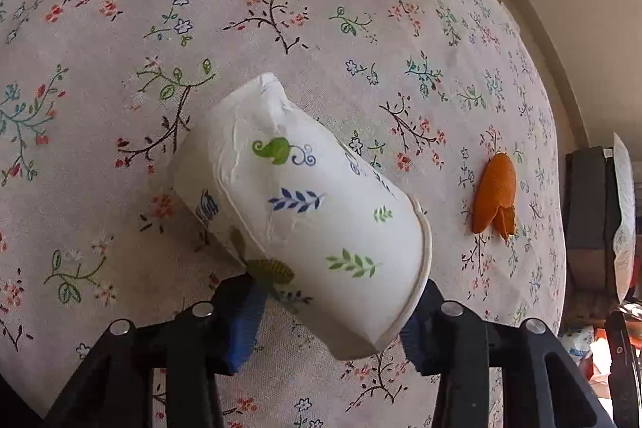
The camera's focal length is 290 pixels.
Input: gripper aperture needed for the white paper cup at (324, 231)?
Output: 4.7 cm
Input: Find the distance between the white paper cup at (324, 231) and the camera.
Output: 7.4 cm
